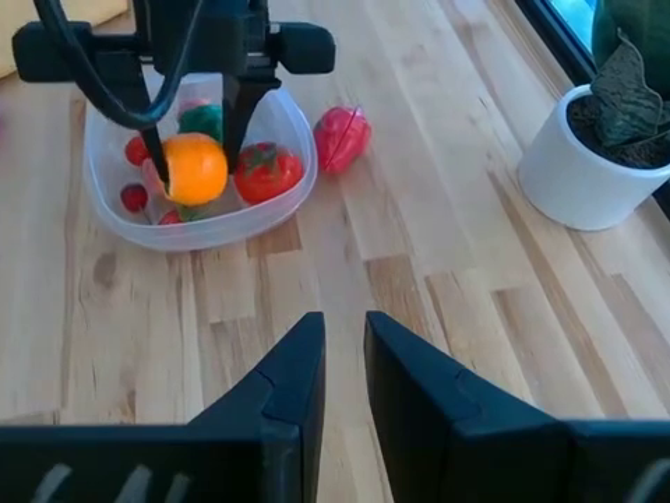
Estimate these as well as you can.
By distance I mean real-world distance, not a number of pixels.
How distant is the spot at pixel (25,218) from the spot at pixel (494,129)?
43.6 centimetres
By what amount is the spot at pixel (494,129) deeper than the spot at pixel (291,343)?
37.2 centimetres
Quick one: how much further out is the spot at pixel (412,23) than the spot at pixel (425,320)?
18.6 centimetres
